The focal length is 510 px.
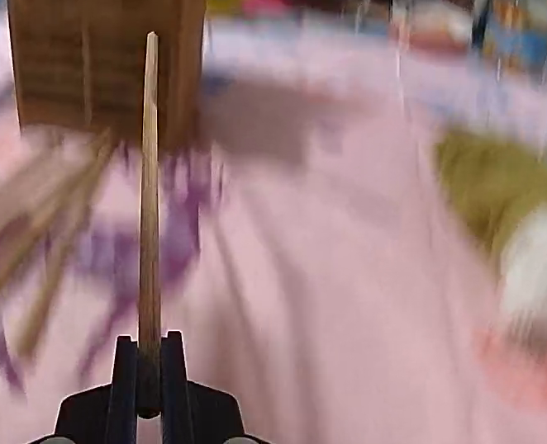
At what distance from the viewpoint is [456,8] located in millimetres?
842

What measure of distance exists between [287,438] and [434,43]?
558mm

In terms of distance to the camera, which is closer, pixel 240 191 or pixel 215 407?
pixel 215 407

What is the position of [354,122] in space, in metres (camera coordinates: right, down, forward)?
(0.079, -0.093, 0.475)

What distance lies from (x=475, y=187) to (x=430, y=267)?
0.222ft

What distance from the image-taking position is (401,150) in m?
0.447

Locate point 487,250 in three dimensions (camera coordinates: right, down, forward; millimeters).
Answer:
(156, 20, 345)

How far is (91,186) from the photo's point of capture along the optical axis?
34.5 cm

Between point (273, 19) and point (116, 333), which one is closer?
point (116, 333)

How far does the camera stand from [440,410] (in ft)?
0.793

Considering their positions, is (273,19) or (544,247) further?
(273,19)

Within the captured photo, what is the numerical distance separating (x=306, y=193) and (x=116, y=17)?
0.186m

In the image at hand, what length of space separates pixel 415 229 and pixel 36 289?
25.7cm

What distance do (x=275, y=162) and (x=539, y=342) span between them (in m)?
0.236

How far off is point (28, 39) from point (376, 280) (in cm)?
31.0

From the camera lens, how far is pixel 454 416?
0.240 m

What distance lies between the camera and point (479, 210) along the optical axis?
0.336 m

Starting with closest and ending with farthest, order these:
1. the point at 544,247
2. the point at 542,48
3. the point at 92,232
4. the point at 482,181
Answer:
the point at 544,247 → the point at 92,232 → the point at 482,181 → the point at 542,48

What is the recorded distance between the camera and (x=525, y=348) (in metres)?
0.272

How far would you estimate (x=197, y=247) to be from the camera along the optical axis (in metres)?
0.308

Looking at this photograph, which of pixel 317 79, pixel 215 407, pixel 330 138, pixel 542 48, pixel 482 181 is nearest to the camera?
pixel 215 407

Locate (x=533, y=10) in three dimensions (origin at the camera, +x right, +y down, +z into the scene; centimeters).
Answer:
(38.3, -28.6, 60.6)

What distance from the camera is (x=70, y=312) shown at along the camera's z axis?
25.5 centimetres
